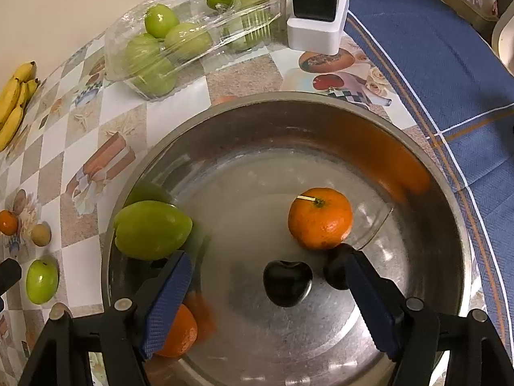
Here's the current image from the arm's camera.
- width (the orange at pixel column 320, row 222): 0.035 m
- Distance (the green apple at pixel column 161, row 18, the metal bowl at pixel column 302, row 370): 0.348 m
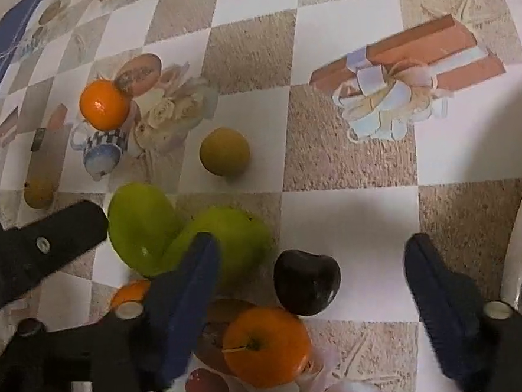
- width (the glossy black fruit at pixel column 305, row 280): 0.027 m
